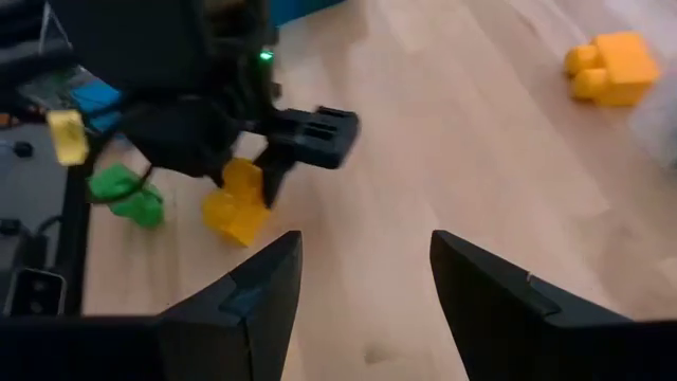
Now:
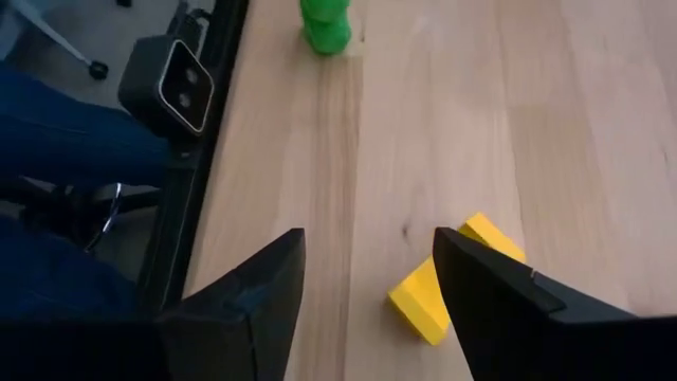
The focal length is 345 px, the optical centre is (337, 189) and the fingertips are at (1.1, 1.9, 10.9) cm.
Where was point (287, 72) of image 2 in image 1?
[125, 251]
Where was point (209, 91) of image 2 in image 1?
[60, 288]
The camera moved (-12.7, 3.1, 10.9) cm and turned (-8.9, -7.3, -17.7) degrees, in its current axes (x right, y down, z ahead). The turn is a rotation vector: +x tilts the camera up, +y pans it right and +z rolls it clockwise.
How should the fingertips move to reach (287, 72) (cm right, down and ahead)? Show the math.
Same point in image 1: (125, 251)
Lens distortion: small
Without the rotation = (125, 251) rotated by (8.9, 7.3, 17.7) degrees = (181, 139)
Parallax in x = 181 - 287 = -106 px
Pixels from centre = 181 - 337 = -156 px
Depth = (focal length * move right - pixels from centre * move ahead) / parallax = (345 * (-12.7) - (-156) * 10.9) / (-106) = (-4381.5 - (-1700.4)) / (-106) = -2681.1 / (-106) = 25.3 cm
Right of the camera = (x - centre x) * depth / focal length = (287 - 337) * 25.3 / 345 = -3.7 cm
Down from the camera = (y - centre y) * depth / focal length = (72 - 189) * 25.3 / 345 = -8.6 cm
Offset = (right, down, depth) - fingertips = (-3.7, -8.6, 25.3) - (1.1, 1.9, 10.9) = (-4.8, -10.5, 14.4) cm
Between the fingers? no
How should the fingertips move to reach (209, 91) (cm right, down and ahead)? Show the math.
Same point in image 1: (60, 288)
Lens distortion: small
Without the rotation = (60, 288) rotated by (8.9, 7.3, 17.7) degrees = (121, 154)
Parallax in x = 121 - 209 = -88 px
Pixels from centre = 121 - 337 = -216 px
Depth = (focal length * move right - pixels from centre * move ahead) / parallax = (345 * (-12.7) - (-216) * 10.9) / (-88) = (-4381.5 - (-2354.4)) / (-88) = -2027.1 / (-88) = 23.0 cm
Right of the camera = (x - centre x) * depth / focal length = (209 - 337) * 23.0 / 345 = -8.5 cm
Down from the camera = (y - centre y) * depth / focal length = (91 - 189) * 23.0 / 345 = -6.5 cm
Offset = (right, down, depth) - fingertips = (-8.5, -6.5, 23.0) - (1.1, 1.9, 10.9) = (-9.6, -8.4, 12.1) cm
Between the fingers? no
